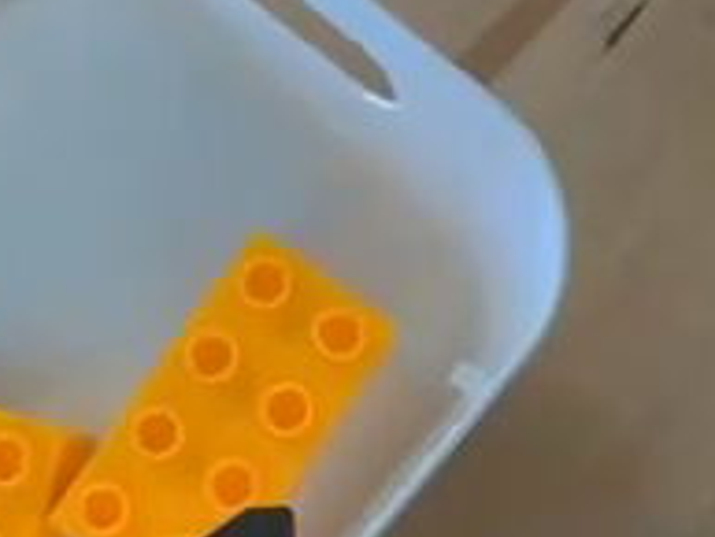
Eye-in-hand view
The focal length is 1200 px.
(1) Where along the depth axis is the surface at (x=679, y=68), counting from the camera?
Solution: Roughly 24.3 cm from the viewpoint.
(2) Let me know the depth of the surface at (x=238, y=468).
Solution: Maybe 20.9 cm.
(3) What is the depth value of the surface at (x=101, y=31)?
Solution: The depth is 24.9 cm.
(4) What distance is the surface at (x=494, y=42) from the camera at?
Solution: I'd estimate 24.7 cm.
(5) distance the surface at (x=494, y=42) and the surface at (x=238, y=468)
Solution: 10.2 cm
(6) What is the depth value of the surface at (x=175, y=57)?
Solution: The surface at (x=175, y=57) sits about 24.7 cm away.
(7) What's the 3D distance the surface at (x=679, y=68) to the surface at (x=453, y=268)?
Solution: Roughly 6.2 cm in a straight line.
(8) Which lies at the greater depth: the surface at (x=476, y=101) or the surface at (x=453, y=268)?
Solution: The surface at (x=453, y=268) is deeper.
